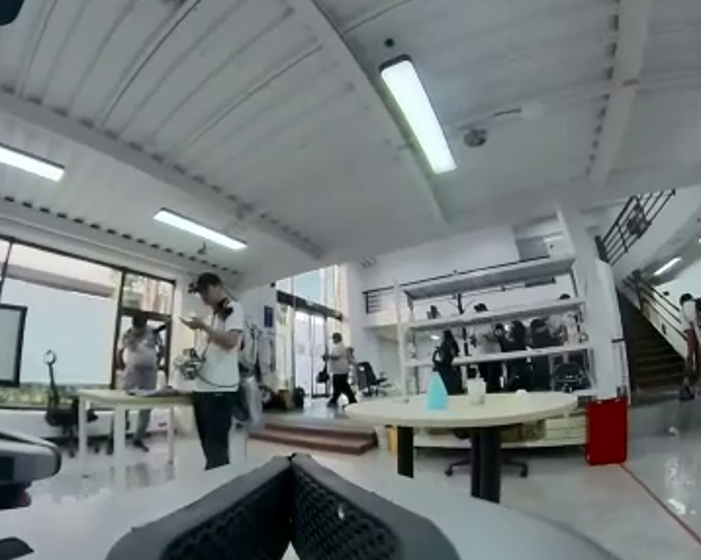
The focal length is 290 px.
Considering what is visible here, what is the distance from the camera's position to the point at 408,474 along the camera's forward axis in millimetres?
1191

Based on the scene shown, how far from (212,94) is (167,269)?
3471 millimetres

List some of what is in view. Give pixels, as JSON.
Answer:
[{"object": "table", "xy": [502, 408]}]

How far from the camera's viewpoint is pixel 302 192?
3342 millimetres

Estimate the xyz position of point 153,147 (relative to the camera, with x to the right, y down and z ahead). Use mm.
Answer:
(-1738, -1283, 2250)

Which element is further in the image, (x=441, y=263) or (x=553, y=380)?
(x=441, y=263)

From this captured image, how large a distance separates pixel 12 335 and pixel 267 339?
4.716 meters

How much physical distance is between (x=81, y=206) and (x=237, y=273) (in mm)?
3145

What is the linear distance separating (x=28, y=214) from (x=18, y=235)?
1.331ft

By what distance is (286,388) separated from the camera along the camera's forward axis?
579.4 centimetres

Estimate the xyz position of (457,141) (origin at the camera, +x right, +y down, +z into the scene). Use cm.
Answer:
(104.5, -131.8, 276.7)

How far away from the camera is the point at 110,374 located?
10.931ft

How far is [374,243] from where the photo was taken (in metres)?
4.406

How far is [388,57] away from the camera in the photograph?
189.7 cm

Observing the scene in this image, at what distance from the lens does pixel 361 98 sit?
2.206 m

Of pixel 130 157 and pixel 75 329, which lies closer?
pixel 130 157

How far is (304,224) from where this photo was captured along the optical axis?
4.020 metres

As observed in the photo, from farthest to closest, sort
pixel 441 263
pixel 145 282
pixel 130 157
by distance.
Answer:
pixel 441 263 → pixel 145 282 → pixel 130 157
